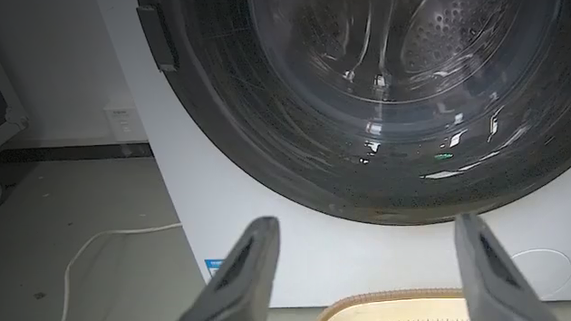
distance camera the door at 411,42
0.499 meters.
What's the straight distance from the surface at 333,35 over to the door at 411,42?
0.088 meters.
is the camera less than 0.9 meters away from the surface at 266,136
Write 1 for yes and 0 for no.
1
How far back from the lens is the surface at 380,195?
0.496 meters.
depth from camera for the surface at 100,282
0.899 meters.
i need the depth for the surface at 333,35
0.515 meters.
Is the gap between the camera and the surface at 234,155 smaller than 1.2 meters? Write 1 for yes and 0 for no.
1
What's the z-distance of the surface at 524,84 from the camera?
0.439 meters.
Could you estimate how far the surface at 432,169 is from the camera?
0.469 meters.
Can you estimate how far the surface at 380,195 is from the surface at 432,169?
0.068 meters.
